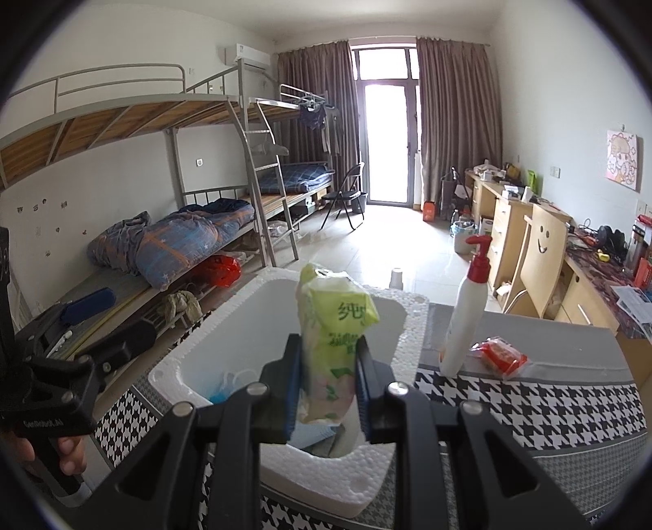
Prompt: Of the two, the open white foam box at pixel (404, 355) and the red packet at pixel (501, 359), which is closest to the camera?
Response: The closer one is the open white foam box.

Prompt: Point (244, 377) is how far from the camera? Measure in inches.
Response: I'd estimate 8.8in.

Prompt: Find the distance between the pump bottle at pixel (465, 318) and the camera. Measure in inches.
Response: The camera is 10.3in from the pump bottle at pixel (465, 318).

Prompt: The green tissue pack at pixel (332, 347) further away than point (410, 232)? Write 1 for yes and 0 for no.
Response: 0

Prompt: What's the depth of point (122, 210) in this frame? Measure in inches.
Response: It's roughly 63.2in from the lens.

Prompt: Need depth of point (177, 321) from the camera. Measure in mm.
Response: Point (177, 321) sits about 1507mm away.

